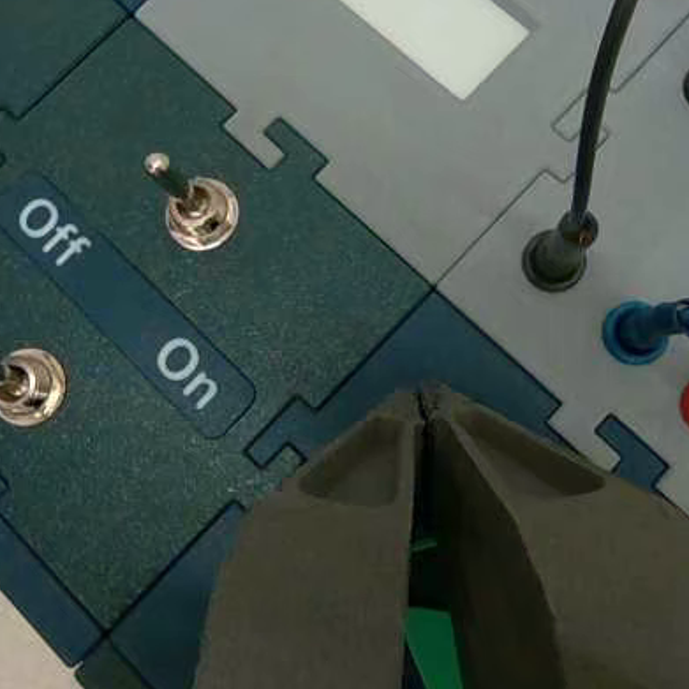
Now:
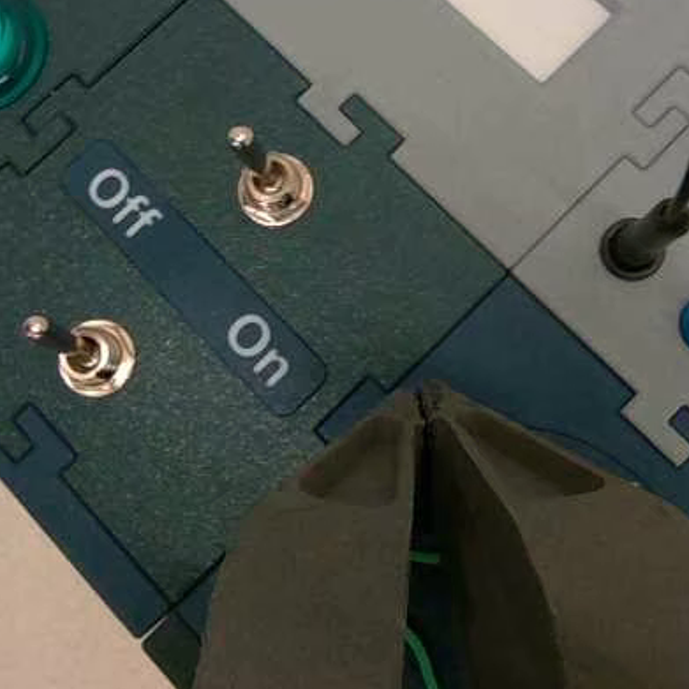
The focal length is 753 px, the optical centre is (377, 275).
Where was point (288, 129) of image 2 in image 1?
[213, 154]
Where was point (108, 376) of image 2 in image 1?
[37, 404]
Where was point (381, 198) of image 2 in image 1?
[306, 219]
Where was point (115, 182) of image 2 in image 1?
[44, 211]
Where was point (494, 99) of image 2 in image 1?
[416, 118]
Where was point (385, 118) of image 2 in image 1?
[309, 141]
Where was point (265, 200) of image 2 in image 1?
[190, 224]
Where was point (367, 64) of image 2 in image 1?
[292, 88]
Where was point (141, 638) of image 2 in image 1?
[74, 667]
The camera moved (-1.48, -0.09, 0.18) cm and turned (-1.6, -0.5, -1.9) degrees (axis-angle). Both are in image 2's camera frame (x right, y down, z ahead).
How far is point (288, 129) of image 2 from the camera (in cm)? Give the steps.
Match in image 1: (213, 154)
Lens distortion: small
Without the rotation = (213, 154) rotated by (1.6, 0.5, 1.9) degrees = (224, 127)
Disparity in x = 224 − 288 = -64 px
Pixels from centre = 224 − 377 = -153 px
Depth = (focal length × move right − pixels from centre × move ahead) ÷ disparity = (753 × (-1.48) − (-153) × 0.18) ÷ (-64) = (-1114.44 − (-27.54)) ÷ (-64) = -1086.9 ÷ (-64) = 17.0 cm
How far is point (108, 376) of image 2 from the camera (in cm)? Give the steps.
Match in image 1: (37, 404)
Lens distortion: small
Without the rotation = (37, 404) rotated by (1.6, 0.5, 1.9) degrees = (43, 371)
Disparity in x = 43 − 108 = -65 px
Pixels from centre = 43 − 377 = -334 px
Depth = (focal length × move right − pixels from centre × move ahead) ÷ disparity = (753 × (-1.48) − (-334) × 0.18) ÷ (-65) = (-1114.44 − (-60.12)) ÷ (-65) = -1054.32 ÷ (-65) = 16.2 cm
